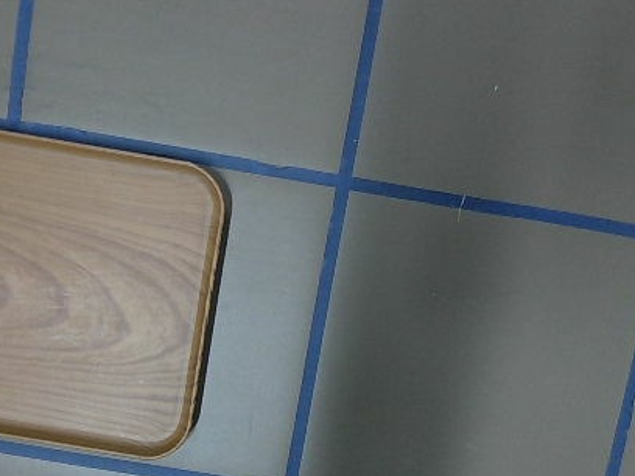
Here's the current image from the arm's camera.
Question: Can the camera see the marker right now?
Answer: Nope.

